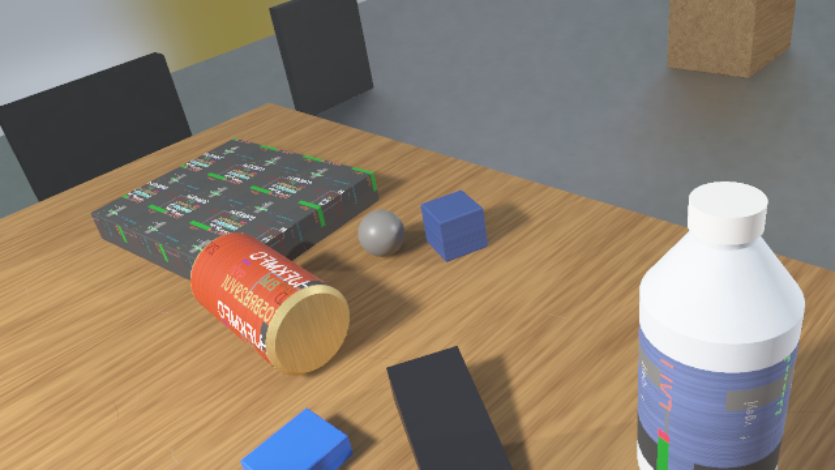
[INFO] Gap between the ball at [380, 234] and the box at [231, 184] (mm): 49
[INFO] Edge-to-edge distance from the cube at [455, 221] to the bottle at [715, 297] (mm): 218
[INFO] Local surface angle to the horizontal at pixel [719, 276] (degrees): 56
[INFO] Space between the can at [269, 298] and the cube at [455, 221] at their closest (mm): 108
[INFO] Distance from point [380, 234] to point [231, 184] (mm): 202
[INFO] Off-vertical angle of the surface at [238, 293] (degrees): 48
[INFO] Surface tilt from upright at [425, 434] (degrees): 79
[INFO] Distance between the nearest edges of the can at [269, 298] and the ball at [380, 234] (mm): 68
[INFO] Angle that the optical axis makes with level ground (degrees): 31
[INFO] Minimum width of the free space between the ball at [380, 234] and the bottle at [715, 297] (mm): 253
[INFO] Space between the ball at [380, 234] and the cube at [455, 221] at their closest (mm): 17
